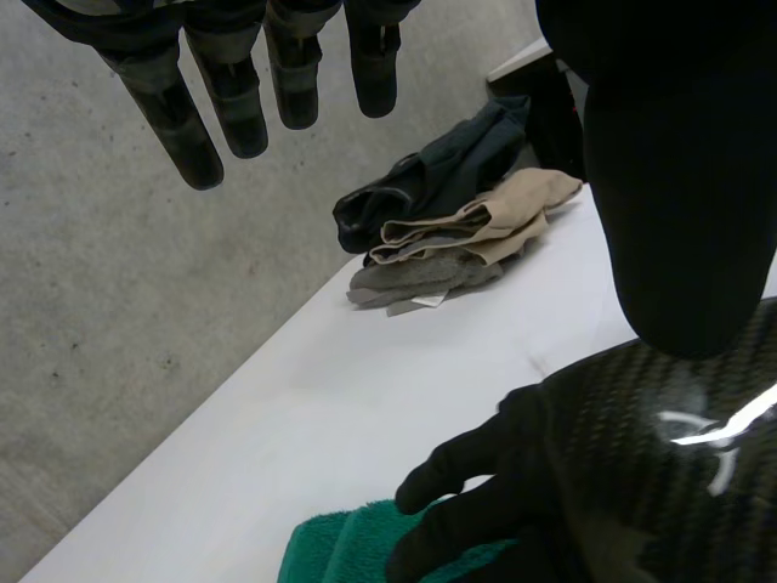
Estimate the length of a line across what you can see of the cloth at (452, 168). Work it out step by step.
Actual span ≈ 27.7 cm
Edges: (339, 243), (525, 122)
Span in the image = √((525 - 339)² + (243 - 122)²) = 222 px
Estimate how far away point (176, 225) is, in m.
0.70
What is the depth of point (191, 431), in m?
0.62
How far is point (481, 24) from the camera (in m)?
1.68
